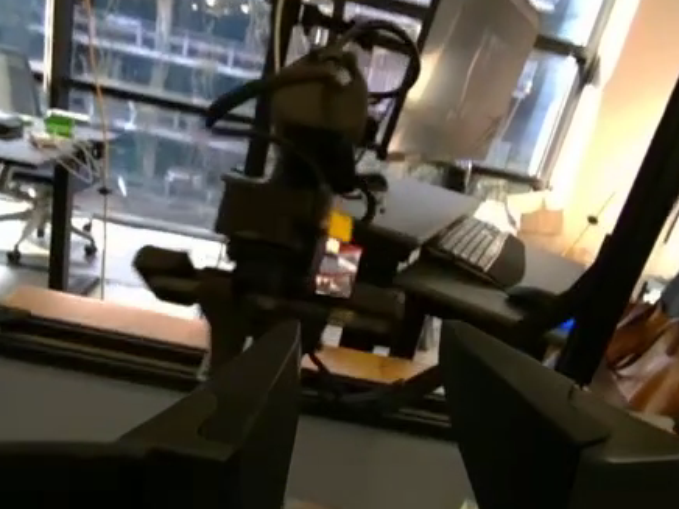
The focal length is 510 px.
I need to know: is the surface at 534,489 over 1.7 inches from the camera?

yes

I need to know: is the surface at 586,399 over 6.3 inches from the camera?

no

I need to know: is the surface at 61,487 over 2.9 inches from the camera?

no

I need to know: is the surface at 263,276 over 30 inches from the camera?

no

I need to know: is the surface at 45,456 over 0.8 inches from the camera?

yes

I need to know: is the surface at 84,214 over 70 inches from the camera?

yes

From the camera, how far is the surface at 10,220? No need to be exact.

approx. 109 inches

